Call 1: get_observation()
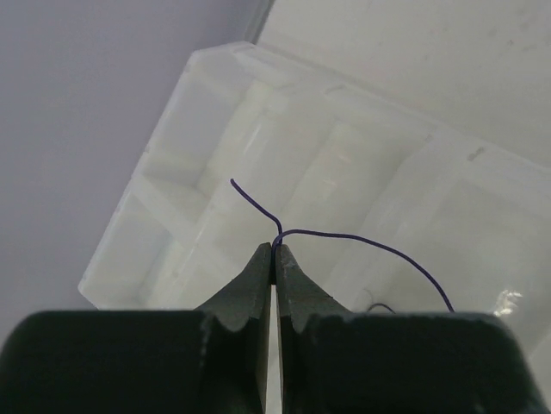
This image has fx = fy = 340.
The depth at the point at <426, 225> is 261 millimetres.
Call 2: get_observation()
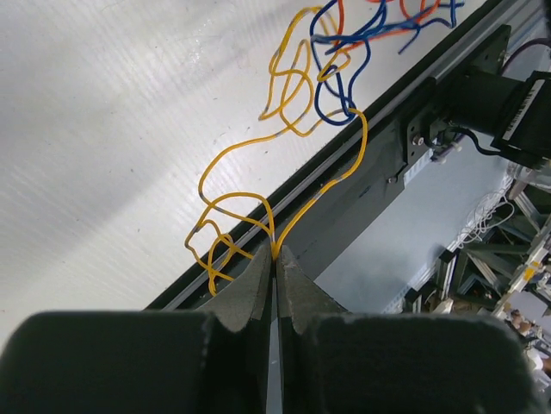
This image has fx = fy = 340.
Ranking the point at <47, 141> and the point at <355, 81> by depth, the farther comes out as the point at <355, 81>.
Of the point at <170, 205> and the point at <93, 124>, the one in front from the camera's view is the point at <93, 124>.
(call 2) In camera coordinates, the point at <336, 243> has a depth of 406 millimetres.
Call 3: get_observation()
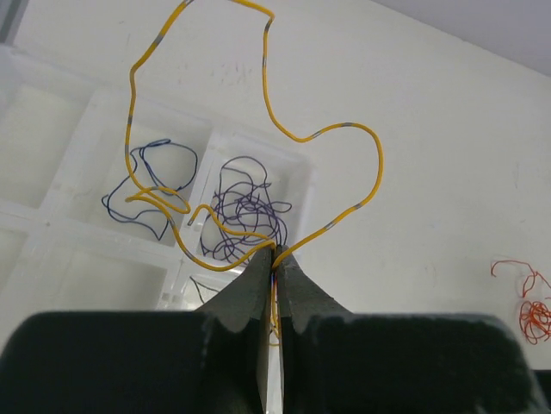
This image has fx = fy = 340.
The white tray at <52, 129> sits 382 millimetres from the camera.
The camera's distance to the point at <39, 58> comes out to 365 millimetres.
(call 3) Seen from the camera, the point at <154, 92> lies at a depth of 434 millimetres.
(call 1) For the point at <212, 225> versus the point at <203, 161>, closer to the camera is the point at <212, 225>.
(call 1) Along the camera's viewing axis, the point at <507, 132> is 243 millimetres out.
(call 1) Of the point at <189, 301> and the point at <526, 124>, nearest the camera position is the point at <526, 124>.
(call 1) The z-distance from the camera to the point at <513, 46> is 249 millimetres.
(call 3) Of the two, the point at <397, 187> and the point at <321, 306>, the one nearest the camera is the point at <321, 306>.
